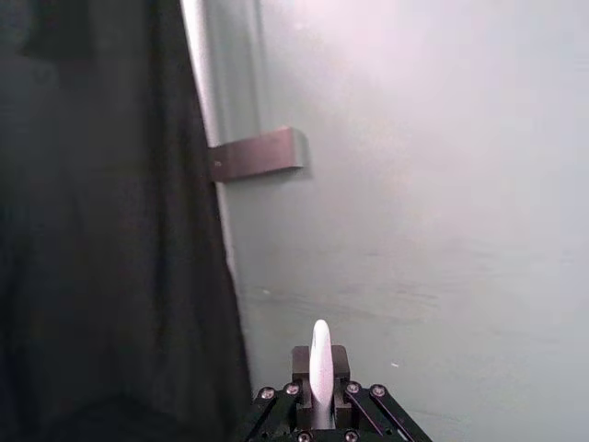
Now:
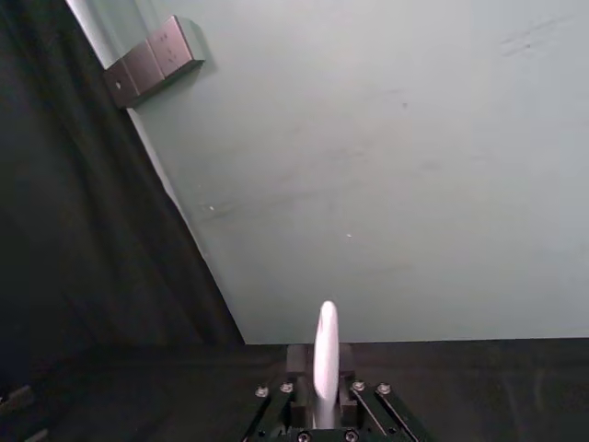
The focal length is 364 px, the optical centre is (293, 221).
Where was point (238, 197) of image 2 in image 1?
[296, 292]
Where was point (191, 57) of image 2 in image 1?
[294, 164]
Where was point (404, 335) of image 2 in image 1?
out of view
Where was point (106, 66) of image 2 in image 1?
[211, 145]
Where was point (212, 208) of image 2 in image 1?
[266, 292]
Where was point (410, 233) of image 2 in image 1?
[459, 385]
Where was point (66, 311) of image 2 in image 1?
[108, 356]
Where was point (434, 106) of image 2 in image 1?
[513, 278]
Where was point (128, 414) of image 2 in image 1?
out of view
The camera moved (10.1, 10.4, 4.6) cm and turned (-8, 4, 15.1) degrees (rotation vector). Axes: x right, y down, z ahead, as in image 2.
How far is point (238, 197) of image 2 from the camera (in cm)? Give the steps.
In image 1: (296, 292)
Lens distortion: small
Corrected for the turn = (296, 292) rotated by (8, -4, -15.1) degrees = (282, 241)
Shift in x = 282 - 238 = 44 px
Pixels from centre = 282 - 293 = -11 px
Depth = (focal length * move right - pixels from centre * move ahead) / shift = (364 * 10.1 - (-11) * 4.6) / 44 = (3676.4 - (-50.6)) / 44 = 3727 / 44 = 84.7 cm
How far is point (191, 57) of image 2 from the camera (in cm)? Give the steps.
In image 1: (294, 164)
Lens distortion: small
Corrected for the turn = (294, 164) rotated by (8, -4, -15.1) degrees = (246, 116)
Shift in y = 116 - 57 = 59 px
Pixels from centre = 116 - 221 = -105 px
Depth = (focal length * move down - pixels from centre * move ahead) / shift = (364 * 10.4 - (-105) * 4.6) / 59 = (3785.6 - (-483)) / 59 = 4268.6 / 59 = 72.3 cm
